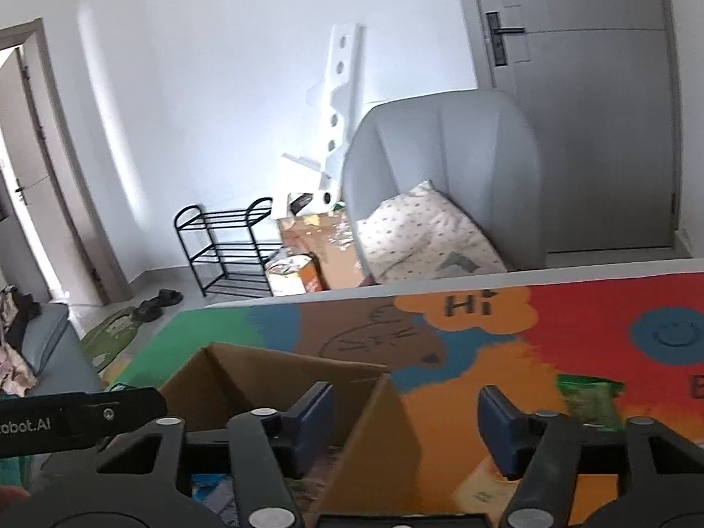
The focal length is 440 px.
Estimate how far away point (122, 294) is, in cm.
254.7
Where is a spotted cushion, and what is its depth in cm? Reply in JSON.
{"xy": [426, 240], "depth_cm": 96.9}
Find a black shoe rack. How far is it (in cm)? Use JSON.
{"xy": [225, 246], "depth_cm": 239.2}
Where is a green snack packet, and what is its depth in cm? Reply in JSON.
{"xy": [591, 400], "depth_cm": 28.3}
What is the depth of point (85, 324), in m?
2.395
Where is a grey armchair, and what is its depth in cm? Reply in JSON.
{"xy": [449, 157], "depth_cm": 101.7}
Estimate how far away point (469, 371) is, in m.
0.386
